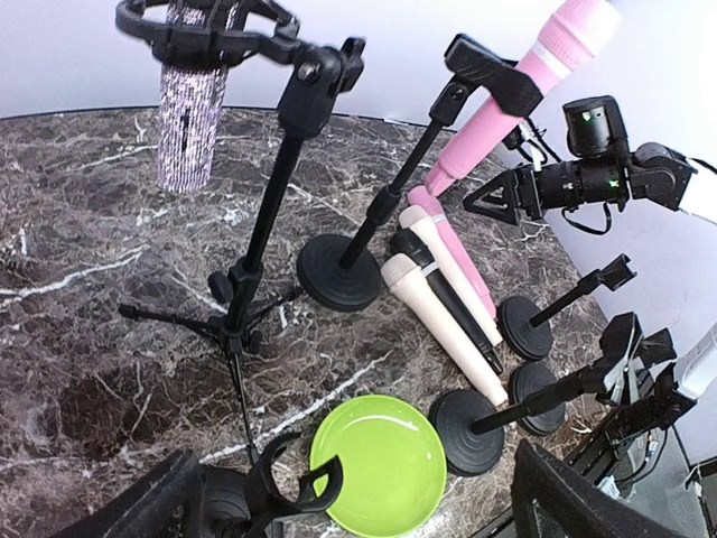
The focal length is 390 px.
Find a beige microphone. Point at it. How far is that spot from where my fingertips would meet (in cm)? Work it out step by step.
Where the fingertips would meet: pixel (358, 474), depth ~ 9.2 cm
Beige microphone: pixel (415, 218), depth ~ 54.2 cm
Forward = object depth - fingertip depth = 54.2 - 9.2 = 45.0 cm
Right of the fingertips ~ 9.2 cm
Down from the fingertips ~ -12.9 cm
Distance = sqrt(forward**2 + right**2 + down**2) = sqrt(45.0**2 + 9.2**2 + (-12.9)**2) = 47.7 cm
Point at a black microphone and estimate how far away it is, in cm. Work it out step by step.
Pixel: (407, 243)
Edges: (395, 234), (488, 341)
Apparent size = sqrt((488 - 395)**2 + (341 - 234)**2) = 142 px
True size ~ 19.0 cm
Distance = focal length * true size / apparent size = 390 * 19.0 / 142 = 52.2 cm
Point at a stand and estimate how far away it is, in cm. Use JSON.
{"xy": [340, 274], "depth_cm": 45.6}
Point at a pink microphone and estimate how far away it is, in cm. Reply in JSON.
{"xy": [576, 33], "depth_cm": 20.0}
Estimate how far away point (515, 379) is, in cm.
48.3
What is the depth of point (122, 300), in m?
0.349
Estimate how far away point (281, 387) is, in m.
0.371
